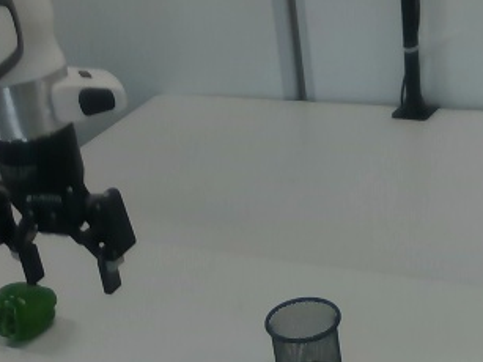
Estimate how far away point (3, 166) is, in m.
0.856
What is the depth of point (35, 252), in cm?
96.0
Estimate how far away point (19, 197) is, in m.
0.904
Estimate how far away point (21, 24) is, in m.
0.783
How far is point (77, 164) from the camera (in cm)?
87.7
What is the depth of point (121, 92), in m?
0.852
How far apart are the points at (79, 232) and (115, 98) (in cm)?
12.9
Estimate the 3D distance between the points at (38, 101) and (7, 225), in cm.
18.2
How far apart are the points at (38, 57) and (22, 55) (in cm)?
1.6
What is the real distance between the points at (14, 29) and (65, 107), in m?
0.090
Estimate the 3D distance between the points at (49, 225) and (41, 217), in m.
0.010
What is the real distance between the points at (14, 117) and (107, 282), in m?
0.182
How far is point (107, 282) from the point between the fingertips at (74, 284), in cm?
5.1
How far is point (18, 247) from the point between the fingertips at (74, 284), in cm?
6.5
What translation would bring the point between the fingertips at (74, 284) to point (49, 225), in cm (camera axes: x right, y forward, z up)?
-1.4, -4.4, 5.4
